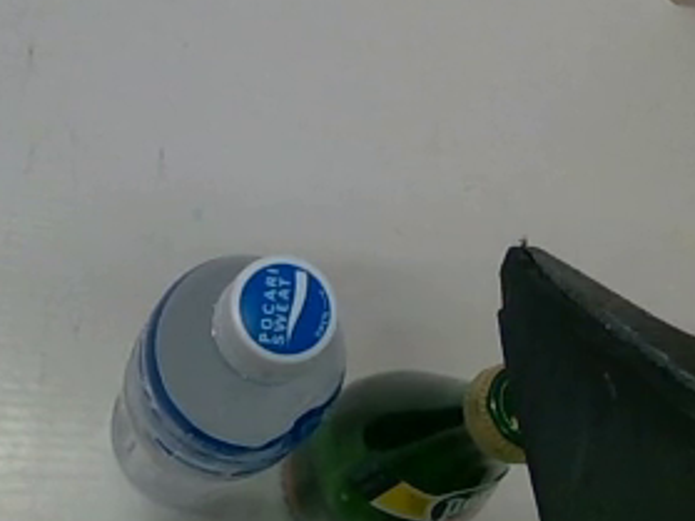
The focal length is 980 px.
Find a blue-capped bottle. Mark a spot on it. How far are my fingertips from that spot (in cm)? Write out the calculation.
Where the fingertips would meet: pixel (219, 262), depth ≈ 14.9 cm
Blue-capped bottle: pixel (237, 365), depth ≈ 25.6 cm
Forward = object depth - fingertip depth = 25.6 - 14.9 = 10.7 cm
Right of the fingertips ≈ 0.1 cm
Down from the fingertips ≈ 4.0 cm
Distance = √(forward² + right² + down²) = √(10.7² + 0.1² + 4.0²) = 11.4 cm
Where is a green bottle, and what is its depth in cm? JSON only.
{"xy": [414, 449], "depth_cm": 32.3}
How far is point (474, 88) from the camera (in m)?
0.547
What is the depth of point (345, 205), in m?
0.500
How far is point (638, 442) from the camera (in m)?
0.096
